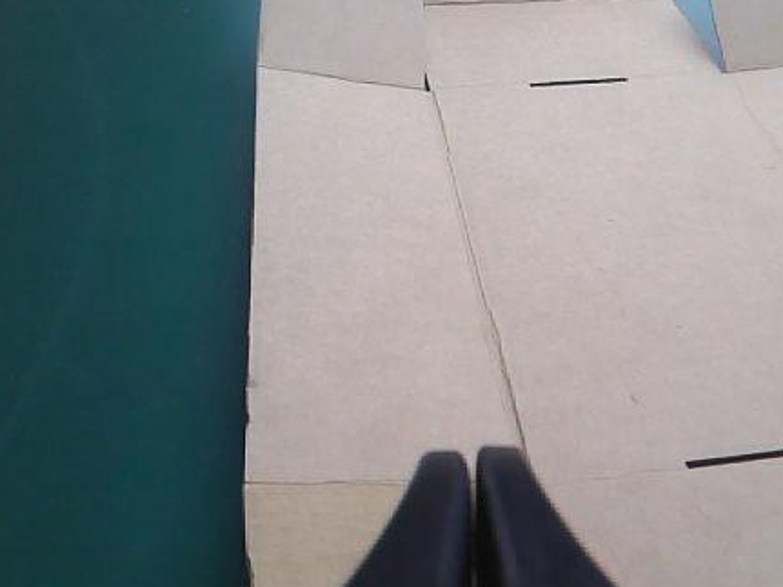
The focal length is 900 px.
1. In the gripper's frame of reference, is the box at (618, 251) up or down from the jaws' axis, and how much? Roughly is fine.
Move 6 cm down.
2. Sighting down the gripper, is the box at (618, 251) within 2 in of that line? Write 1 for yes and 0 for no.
0
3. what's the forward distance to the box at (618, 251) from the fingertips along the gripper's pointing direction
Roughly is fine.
Looks like 27 cm.
